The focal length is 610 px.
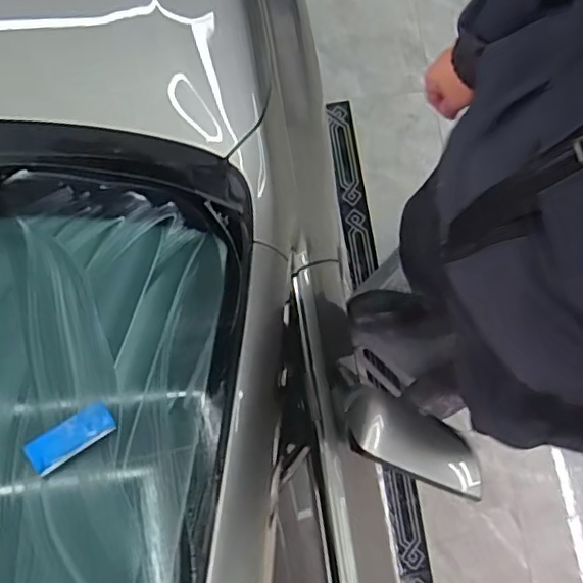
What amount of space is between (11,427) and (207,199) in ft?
1.529

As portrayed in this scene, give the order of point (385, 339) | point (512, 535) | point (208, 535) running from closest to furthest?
point (208, 535)
point (385, 339)
point (512, 535)

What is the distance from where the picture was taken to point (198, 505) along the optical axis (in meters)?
0.703

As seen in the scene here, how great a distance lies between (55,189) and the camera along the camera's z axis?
106.0cm

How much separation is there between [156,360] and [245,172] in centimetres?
38.5

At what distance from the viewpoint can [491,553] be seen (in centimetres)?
186.9

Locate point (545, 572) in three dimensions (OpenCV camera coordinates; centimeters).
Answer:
(77.0, 85.0, 189.2)

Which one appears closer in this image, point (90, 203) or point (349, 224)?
point (90, 203)

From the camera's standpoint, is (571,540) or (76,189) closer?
(76,189)

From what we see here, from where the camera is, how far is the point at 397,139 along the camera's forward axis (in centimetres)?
216.7

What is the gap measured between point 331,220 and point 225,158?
1031mm

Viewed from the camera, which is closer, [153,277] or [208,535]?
[208,535]

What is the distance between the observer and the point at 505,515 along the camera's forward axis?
74.39 inches

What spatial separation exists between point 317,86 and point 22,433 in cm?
140.3

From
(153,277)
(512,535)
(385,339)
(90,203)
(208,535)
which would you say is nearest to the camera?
(208,535)

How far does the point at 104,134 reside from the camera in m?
1.064

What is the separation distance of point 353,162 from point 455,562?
130.4 centimetres

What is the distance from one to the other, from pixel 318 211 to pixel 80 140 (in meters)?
1.049

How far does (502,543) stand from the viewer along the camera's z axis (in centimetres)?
188.5

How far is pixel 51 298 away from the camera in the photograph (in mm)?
904

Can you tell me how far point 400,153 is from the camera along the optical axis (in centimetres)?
216.6

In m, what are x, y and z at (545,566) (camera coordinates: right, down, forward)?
(0.773, 0.834, 1.898)

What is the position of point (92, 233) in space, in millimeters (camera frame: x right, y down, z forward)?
(-317, -93, 970)
